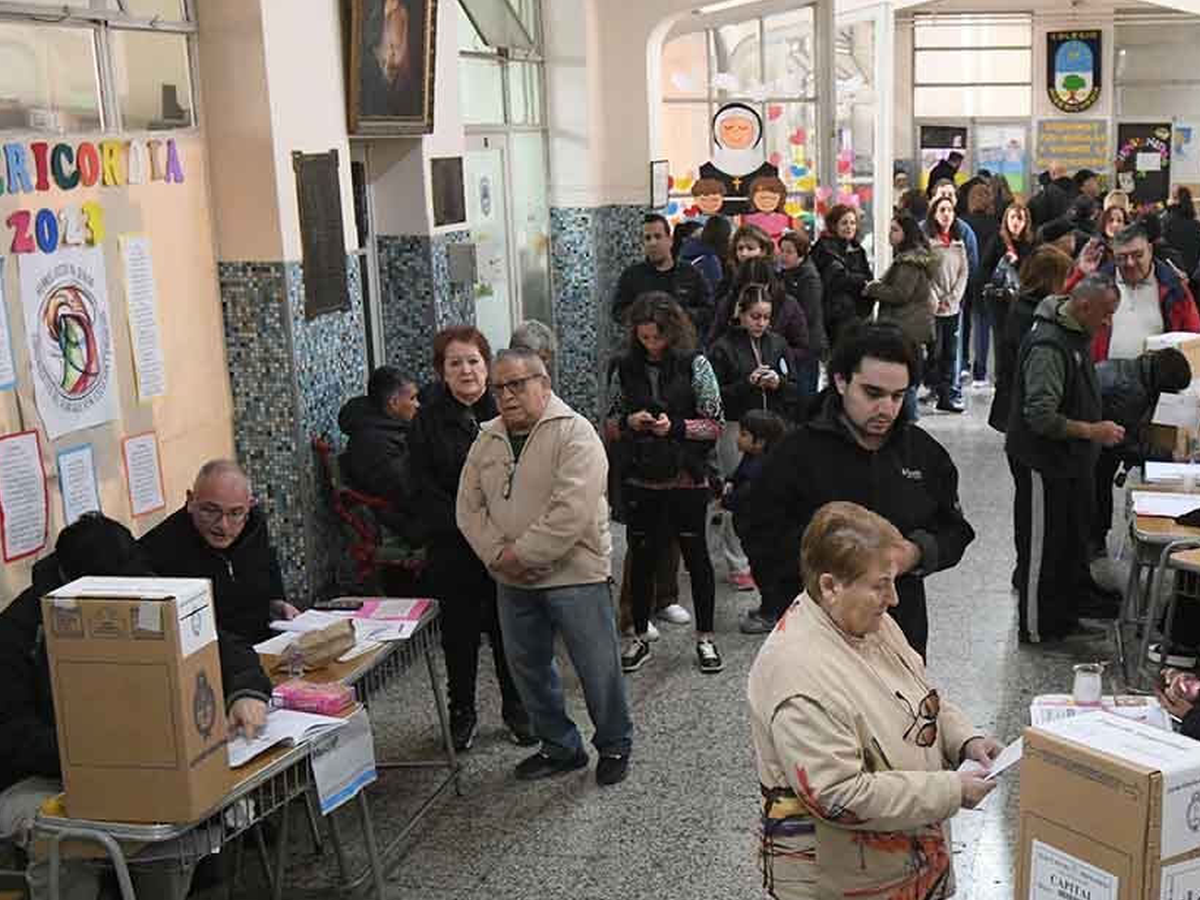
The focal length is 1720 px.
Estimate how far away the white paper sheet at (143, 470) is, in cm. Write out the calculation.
Edge pixels: (138, 434), (149, 515)
Physical size ≈ 31.5 cm
Apparent size = √((149 − 138)² + (515 − 434)²) = 82 px
Distance = focal length × physical size ÷ apparent size = 1720 × 31.5 ÷ 82 = 660.7 cm
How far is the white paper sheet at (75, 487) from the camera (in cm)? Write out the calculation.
Edge pixels: (72, 444), (84, 514)
Physical size ≈ 25.3 cm
Apparent size = √((84 − 72)² + (514 − 444)²) = 71 px
Distance = focal length × physical size ÷ apparent size = 1720 × 25.3 ÷ 71 = 612.9 cm
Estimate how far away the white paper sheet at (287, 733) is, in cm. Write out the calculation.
Edge pixels: (228, 764), (347, 717)
Physical size ≈ 34.9 cm
Apparent size = √((347 − 228)² + (764 − 717)²) = 128 px
Distance = focal length × physical size ÷ apparent size = 1720 × 34.9 ÷ 128 = 469.0 cm
